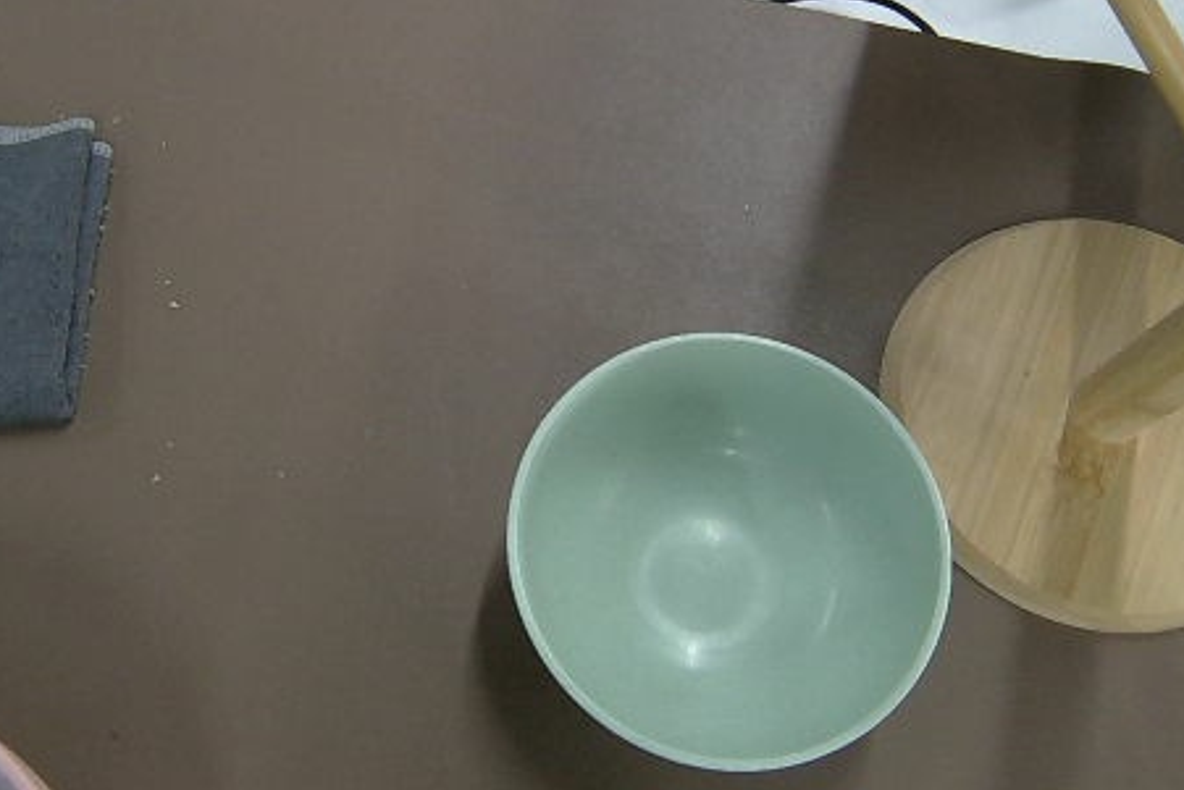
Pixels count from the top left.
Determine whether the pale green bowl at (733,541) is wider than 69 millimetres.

Yes

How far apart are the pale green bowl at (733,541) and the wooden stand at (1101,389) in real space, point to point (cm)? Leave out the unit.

13.1

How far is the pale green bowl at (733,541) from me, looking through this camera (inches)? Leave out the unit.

16.3

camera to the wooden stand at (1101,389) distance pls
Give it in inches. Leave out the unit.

15.8

